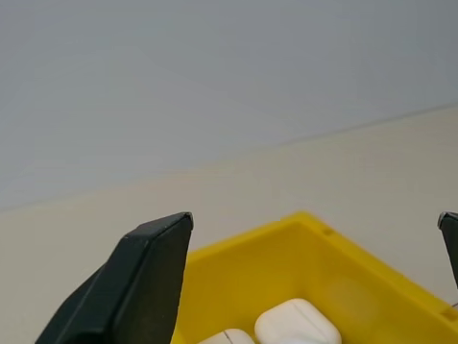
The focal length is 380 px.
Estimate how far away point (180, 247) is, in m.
0.091
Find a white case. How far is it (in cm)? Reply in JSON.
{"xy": [294, 316], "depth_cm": 24.6}
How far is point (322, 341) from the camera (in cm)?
22.1
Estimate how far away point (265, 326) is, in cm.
24.1
